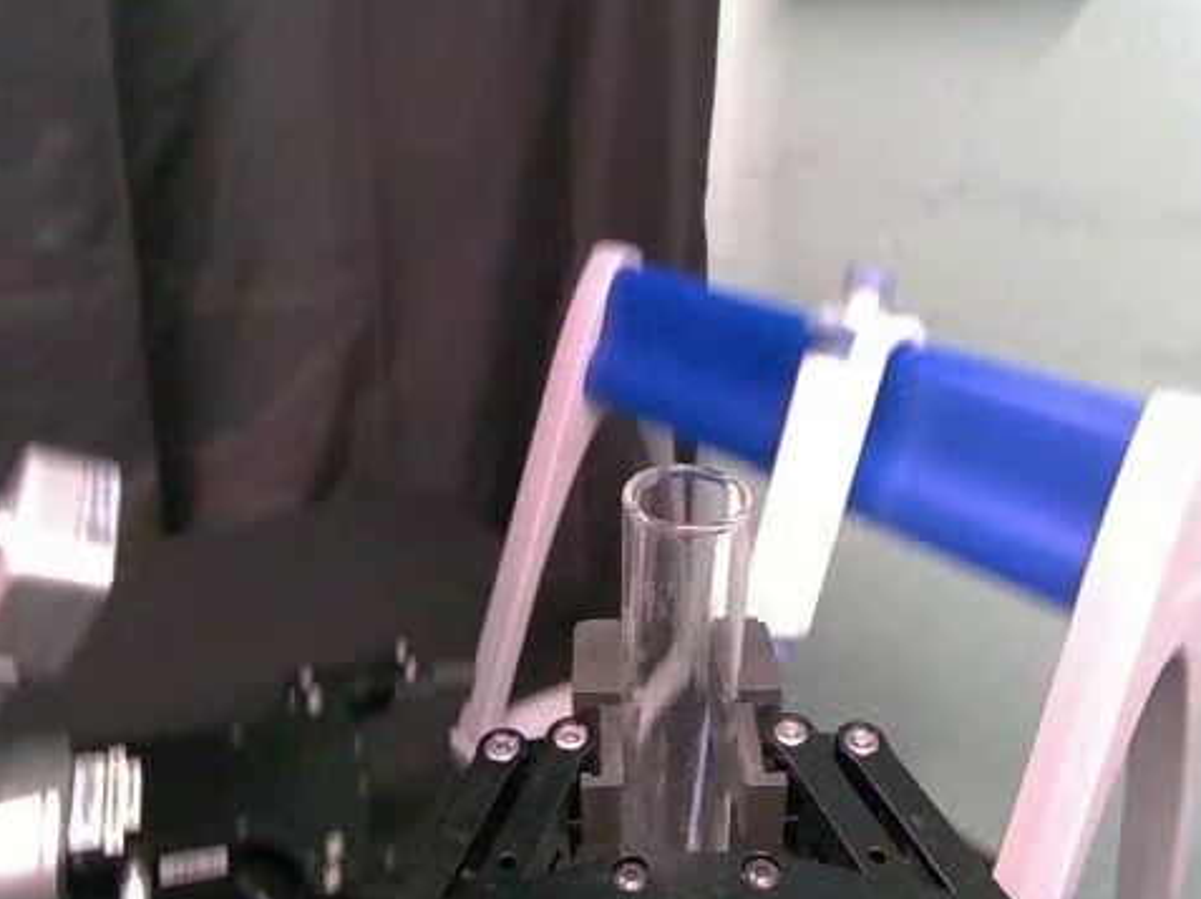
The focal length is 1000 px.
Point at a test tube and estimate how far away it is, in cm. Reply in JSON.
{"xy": [655, 819], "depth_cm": 14.0}
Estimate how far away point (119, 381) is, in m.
0.689
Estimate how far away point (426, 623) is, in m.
0.660
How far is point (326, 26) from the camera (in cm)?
71.6
